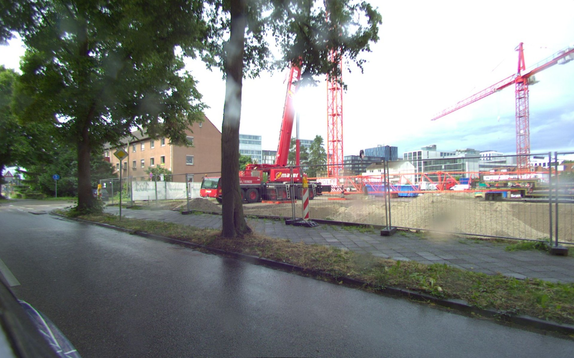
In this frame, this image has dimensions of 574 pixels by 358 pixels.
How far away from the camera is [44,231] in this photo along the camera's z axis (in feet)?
34.9

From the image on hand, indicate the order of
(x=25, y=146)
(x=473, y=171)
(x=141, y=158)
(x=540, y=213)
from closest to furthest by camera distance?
(x=540, y=213)
(x=473, y=171)
(x=25, y=146)
(x=141, y=158)

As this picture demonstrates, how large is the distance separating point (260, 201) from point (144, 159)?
1675 inches

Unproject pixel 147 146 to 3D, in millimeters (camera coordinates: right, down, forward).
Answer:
(-21496, -4848, 47481)

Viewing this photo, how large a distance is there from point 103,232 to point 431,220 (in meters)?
16.7

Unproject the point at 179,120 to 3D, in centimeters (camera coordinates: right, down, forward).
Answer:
(-630, -345, 1825)

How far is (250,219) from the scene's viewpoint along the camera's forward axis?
25.2ft

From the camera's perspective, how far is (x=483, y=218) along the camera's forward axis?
709 inches

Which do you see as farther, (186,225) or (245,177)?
(245,177)

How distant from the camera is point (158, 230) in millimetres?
10315

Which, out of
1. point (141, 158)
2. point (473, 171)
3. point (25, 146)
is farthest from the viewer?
point (141, 158)

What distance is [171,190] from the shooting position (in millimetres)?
31192

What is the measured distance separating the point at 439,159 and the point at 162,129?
57.8 feet

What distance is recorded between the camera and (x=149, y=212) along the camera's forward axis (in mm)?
17020

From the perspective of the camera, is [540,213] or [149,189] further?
[149,189]

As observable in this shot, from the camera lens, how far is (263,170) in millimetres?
11392

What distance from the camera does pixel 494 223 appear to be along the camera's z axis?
1801 centimetres

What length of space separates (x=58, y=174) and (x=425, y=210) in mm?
44048

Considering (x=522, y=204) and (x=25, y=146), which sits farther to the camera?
(x=25, y=146)

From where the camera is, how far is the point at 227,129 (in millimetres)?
7278

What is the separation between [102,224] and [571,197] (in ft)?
111

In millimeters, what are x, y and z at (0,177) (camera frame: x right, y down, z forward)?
(-38580, -42, 40744)

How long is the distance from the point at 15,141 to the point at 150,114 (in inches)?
1350
